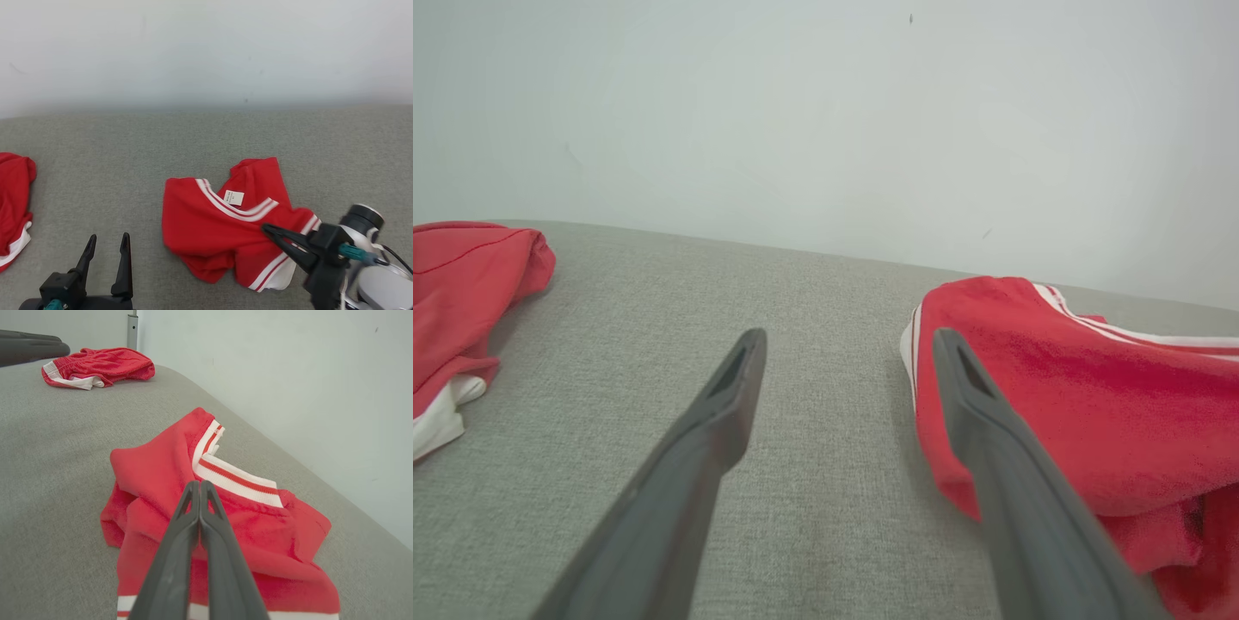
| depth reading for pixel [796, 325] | 29.4 cm |
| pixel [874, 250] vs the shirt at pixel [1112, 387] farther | Pixel [874, 250] |
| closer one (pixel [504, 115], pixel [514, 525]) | Pixel [514, 525] |
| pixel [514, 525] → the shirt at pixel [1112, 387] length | 24.2 cm |
